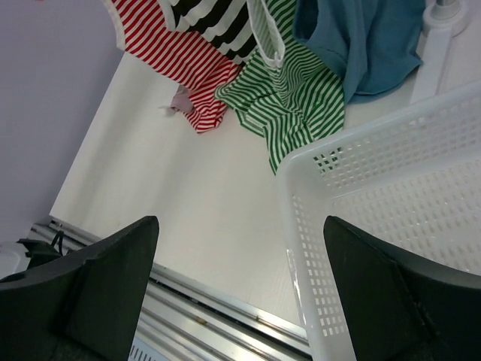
(1) left or right of the gripper, the white basket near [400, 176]? Tell me briefly.
Solution: Right, judging by the image.
(2) In the direction the gripper is pointing, how far off is the green-and-white striped garment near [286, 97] (mm)? Answer in a sentence.
Solution: That'd be 268mm.
(3) so is the green-and-white striped garment left of the tool tip or what
Solution: no
(4) How far ahead, along the approach direction, is the white basket from the gripper fingers (mm)? Tell me briefly.
Solution: 181mm forward.
